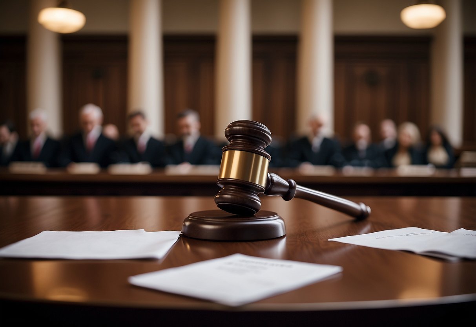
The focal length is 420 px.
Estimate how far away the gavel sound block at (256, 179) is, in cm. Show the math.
Edges: (189, 213), (370, 213)
True size: about 36.8 cm
Size in pixels = 370 - 189 = 181 px
Distance = focal length * true size / size in pixels = 420 * 36.8 / 181 = 85.4 cm
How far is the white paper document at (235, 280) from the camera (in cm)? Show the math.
Edges: (129, 281), (341, 268)
True size: about 27.2 cm
Size in pixels = sqrt((341 - 129)^2 + (281 - 268)^2) = 212 px
Distance = focal length * true size / size in pixels = 420 * 27.2 / 212 = 53.9 cm
